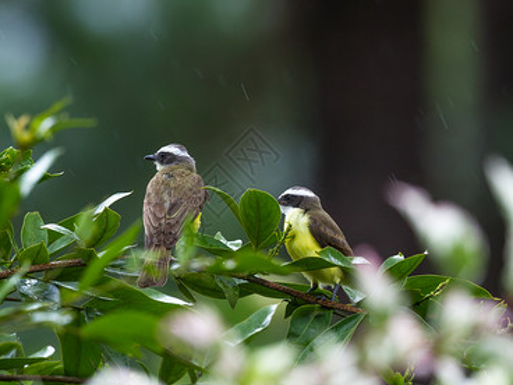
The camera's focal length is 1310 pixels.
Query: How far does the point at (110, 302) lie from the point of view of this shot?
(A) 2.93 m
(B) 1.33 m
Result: B
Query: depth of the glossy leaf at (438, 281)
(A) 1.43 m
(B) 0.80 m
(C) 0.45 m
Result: A
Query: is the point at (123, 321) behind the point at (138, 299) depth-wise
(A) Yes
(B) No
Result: B
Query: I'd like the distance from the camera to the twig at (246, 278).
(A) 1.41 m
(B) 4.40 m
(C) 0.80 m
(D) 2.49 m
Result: A
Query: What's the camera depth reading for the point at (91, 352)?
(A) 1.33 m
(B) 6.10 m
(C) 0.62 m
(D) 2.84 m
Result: A
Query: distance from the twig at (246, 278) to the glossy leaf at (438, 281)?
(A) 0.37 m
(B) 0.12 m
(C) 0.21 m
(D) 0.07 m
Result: C
